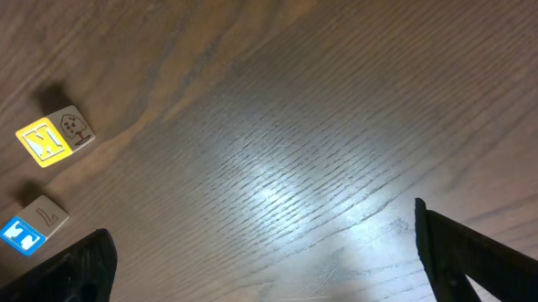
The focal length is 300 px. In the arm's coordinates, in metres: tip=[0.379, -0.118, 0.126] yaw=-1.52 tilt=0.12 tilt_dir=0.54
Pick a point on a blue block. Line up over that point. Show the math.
Blue block: at (17, 234)
Spot straight below the gripper: (266, 125)
Gap right in the picture ≈ -0.198 m
Gap up in the picture ≈ -0.087 m
Picture right, in the arm's axes = (cos(yaw), sin(yaw)) = (cos(-1.52), sin(-1.52)) = (0.051, -0.999)
Picture up, in the arm's axes = (-sin(yaw), cos(yaw)) = (0.999, 0.051)
Move = gap right × picture right + gap up × picture up = -0.198 × (0.051, -0.999) + (-0.087) × (0.999, 0.051) = (-0.097, 0.193) m
Goal = tip + move = (0.379, -0.118) + (-0.097, 0.193) = (0.282, 0.075) m
Length of the move = √((-0.097)² + 0.193²) = 0.216 m
Lined up already (within 0.02 m)? 0.216 ≥ 0.02, so no
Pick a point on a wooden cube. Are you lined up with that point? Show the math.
Wooden cube: at (58, 134)
Spot straight below the gripper: (266, 125)
Gap right in the picture ≈ -0.141 m
Gap up in the picture ≈ 0.000 m
Picture right, in the arm's axes = (cos(yaw), sin(yaw)) = (cos(-1.52), sin(-1.52)) = (0.051, -0.999)
Picture up, in the arm's axes = (-sin(yaw), cos(yaw)) = (0.999, 0.051)
Move = gap right × picture right + gap up × picture up = -0.141 × (0.051, -0.999) + 0.000 × (0.999, 0.051) = (-0.007, 0.141) m
Goal = tip + move = (0.379, -0.118) + (-0.007, 0.141) = (0.372, 0.023) m
Length of the move = √((-0.007)² + 0.141²) = 0.141 m
Lined up (within 0.02 m)? 0.141 ≥ 0.02, so no
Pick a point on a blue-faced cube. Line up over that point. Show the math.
Blue-faced cube: at (37, 221)
Spot straight below the gripper: (266, 125)
Gap right in the picture ≈ -0.185 m
Gap up in the picture ≈ -0.080 m
Picture right, in the arm's axes = (cos(yaw), sin(yaw)) = (cos(-1.52), sin(-1.52)) = (0.051, -0.999)
Picture up, in the arm's axes = (-sin(yaw), cos(yaw)) = (0.999, 0.051)
Move = gap right × picture right + gap up × picture up = -0.185 × (0.051, -0.999) + (-0.080) × (0.999, 0.051) = (-0.089, 0.181) m
Goal = tip + move = (0.379, -0.118) + (-0.089, 0.181) = (0.290, 0.063) m
Length of the move = √((-0.089)² + 0.181²) = 0.202 m
Lined up already (within 0.02 m)? 0.202 ≥ 0.02, so no
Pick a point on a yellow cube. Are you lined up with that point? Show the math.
Yellow cube: at (40, 137)
Spot straight below the gripper: (266, 125)
Gap right in the picture ≈ -0.155 m
Gap up in the picture ≈ -0.002 m
Picture right, in the arm's axes = (cos(yaw), sin(yaw)) = (cos(-1.52), sin(-1.52)) = (0.051, -0.999)
Picture up, in the arm's axes = (-sin(yaw), cos(yaw)) = (0.999, 0.051)
Move = gap right × picture right + gap up × picture up = -0.155 × (0.051, -0.999) + (-0.002) × (0.999, 0.051) = (-0.010, 0.155) m
Goal = tip + move = (0.379, -0.118) + (-0.010, 0.155) = (0.369, 0.037) m
Length of the move = √((-0.010)² + 0.155²) = 0.155 m
Lined up (within 0.02 m)? 0.155 ≥ 0.02, so no
